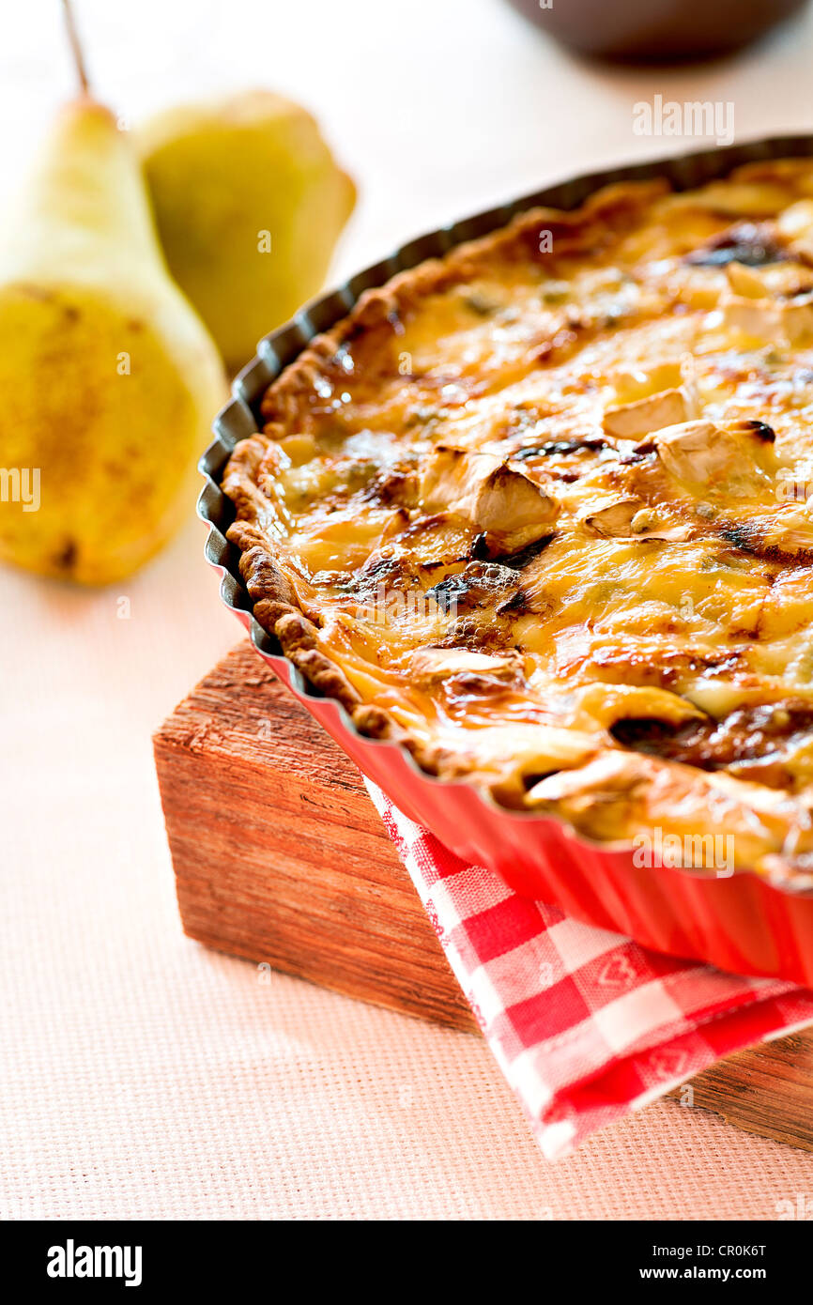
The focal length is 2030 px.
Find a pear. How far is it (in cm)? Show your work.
Location: (246, 210)
Edges: (230, 98), (251, 357)
Size in the image = √((251 - 230)² + (357 - 98)²) = 260 px
True size ≈ 7.0 cm
Depth = focal length · true size / size in the image = 2030 · 7.0 / 260 = 54.7 cm
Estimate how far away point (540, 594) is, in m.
0.398
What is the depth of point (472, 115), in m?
0.726
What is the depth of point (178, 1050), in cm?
41.6
